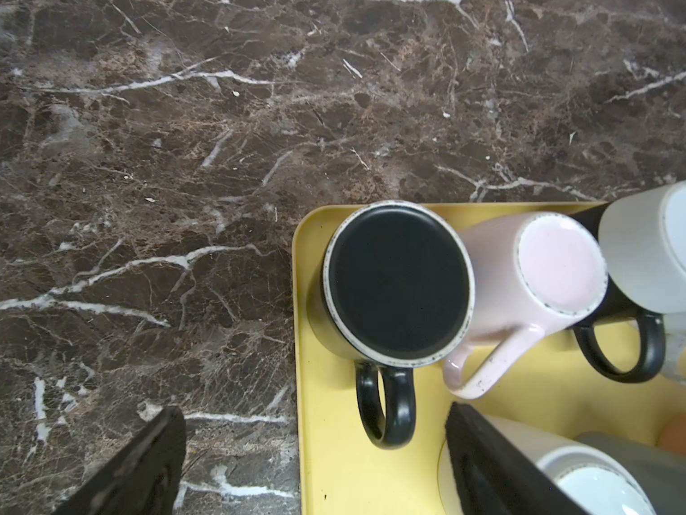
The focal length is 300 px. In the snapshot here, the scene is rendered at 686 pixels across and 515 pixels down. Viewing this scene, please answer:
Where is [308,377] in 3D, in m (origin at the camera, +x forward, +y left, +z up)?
(0.224, 0.027, -0.084)

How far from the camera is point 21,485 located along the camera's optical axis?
0.583ft

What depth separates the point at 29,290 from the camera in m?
0.20

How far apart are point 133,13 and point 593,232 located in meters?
0.43

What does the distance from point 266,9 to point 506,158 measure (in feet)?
0.93

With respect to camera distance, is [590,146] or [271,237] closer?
[271,237]

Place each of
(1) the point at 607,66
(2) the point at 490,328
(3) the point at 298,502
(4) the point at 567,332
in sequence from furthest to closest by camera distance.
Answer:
(1) the point at 607,66, (4) the point at 567,332, (3) the point at 298,502, (2) the point at 490,328

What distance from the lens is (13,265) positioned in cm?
20.5

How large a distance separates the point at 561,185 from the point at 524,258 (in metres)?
0.21

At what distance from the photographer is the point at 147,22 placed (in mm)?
275

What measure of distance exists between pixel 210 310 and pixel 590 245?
0.24 metres

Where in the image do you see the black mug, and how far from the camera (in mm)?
(398, 282), 156 mm

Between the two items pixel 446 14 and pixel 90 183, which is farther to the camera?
pixel 446 14

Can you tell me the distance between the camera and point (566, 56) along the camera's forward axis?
365 millimetres

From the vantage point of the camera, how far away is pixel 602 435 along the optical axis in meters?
0.26

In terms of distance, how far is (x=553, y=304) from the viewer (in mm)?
160

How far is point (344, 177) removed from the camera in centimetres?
27.5

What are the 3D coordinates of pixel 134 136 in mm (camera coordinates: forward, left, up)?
(246, 183, 99)
